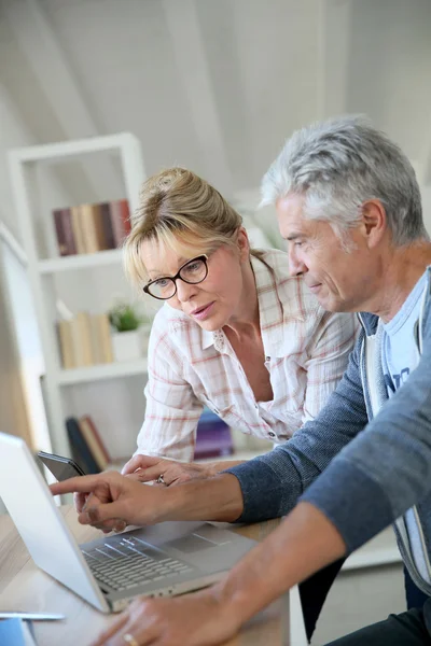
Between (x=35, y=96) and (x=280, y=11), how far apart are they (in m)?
1.42

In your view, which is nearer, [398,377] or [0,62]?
[398,377]

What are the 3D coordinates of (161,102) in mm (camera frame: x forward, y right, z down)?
(4777, -325, -1317)

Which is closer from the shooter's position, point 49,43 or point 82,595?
point 82,595

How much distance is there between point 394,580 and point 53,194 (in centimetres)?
282

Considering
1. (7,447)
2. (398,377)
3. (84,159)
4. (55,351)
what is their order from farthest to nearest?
(84,159) → (55,351) → (398,377) → (7,447)

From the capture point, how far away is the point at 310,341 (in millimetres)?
1876

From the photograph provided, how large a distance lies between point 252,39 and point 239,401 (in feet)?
9.93

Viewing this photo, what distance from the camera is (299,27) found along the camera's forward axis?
14.6 ft

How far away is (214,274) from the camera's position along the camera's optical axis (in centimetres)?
178

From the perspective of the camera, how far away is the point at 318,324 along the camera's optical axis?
1.86 meters

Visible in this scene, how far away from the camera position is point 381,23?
14.8ft

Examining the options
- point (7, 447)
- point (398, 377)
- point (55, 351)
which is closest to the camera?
point (7, 447)

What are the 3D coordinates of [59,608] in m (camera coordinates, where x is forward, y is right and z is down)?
(1.11, -0.22, 0.40)

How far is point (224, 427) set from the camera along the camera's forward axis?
3.81m

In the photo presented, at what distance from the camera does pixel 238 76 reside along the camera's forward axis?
4.75m

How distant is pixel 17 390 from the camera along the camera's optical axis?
166 inches

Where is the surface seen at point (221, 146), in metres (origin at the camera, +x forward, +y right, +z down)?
(5.25, 0.04, -1.16)

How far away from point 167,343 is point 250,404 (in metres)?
0.26

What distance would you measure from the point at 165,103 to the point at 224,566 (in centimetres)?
405

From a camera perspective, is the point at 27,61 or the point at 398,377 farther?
the point at 27,61

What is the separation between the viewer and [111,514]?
4.16 ft

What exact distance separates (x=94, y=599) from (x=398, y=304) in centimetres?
69
